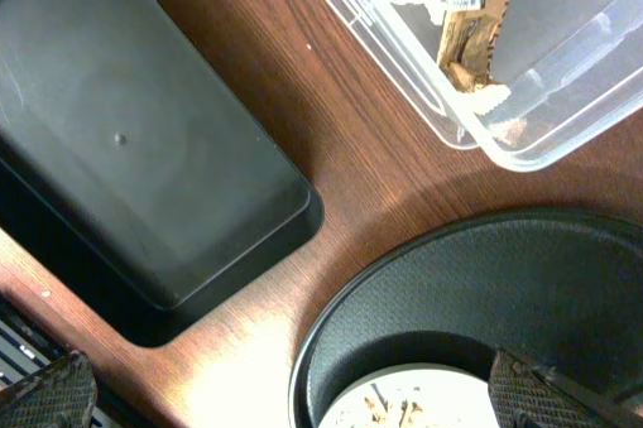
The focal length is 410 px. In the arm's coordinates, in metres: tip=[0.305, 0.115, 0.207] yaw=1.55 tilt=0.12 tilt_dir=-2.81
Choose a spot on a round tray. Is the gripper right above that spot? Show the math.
Round tray: pixel (560, 284)
Where the gripper would land: (304, 176)
Error right in the picture ≈ 0.204 m
Error up in the picture ≈ -0.086 m
Picture right, in the arm's axes = (cos(yaw), sin(yaw)) = (cos(1.55), sin(1.55)) = (0.021, 1.000)
Picture up, in the arm's axes = (-sin(yaw), cos(yaw)) = (-1.000, 0.021)
Move = error right × picture right + error up × picture up = 0.204 × (0.021, 1.000) + (-0.086) × (-1.000, 0.021) = (0.090, 0.202) m
Target = tip + move = (0.305, 0.115) + (0.090, 0.202) = (0.395, 0.317) m
Distance to move = √(0.090² + 0.202²) = 0.221 m
Lined up (within 0.02 m)? 0.221 ≥ 0.02, so no
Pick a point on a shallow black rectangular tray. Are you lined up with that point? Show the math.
Shallow black rectangular tray: pixel (65, 106)
Where the gripper would land: (304, 176)
Error right in the picture ≈ -0.172 m
Error up in the picture ≈ 0.044 m
Picture right, in the arm's axes = (cos(yaw), sin(yaw)) = (cos(1.55), sin(1.55)) = (0.021, 1.000)
Picture up, in the arm's axes = (-sin(yaw), cos(yaw)) = (-1.000, 0.021)
Move = error right × picture right + error up × picture up = -0.172 × (0.021, 1.000) + 0.044 × (-1.000, 0.021) = (-0.048, -0.171) m
Target = tip + move = (0.305, 0.115) + (-0.048, -0.171) = (0.257, -0.056) m
Distance to move = √((-0.048)² + (-0.171)²) = 0.178 m
Lined up (within 0.02 m)? 0.178 ≥ 0.02, so no
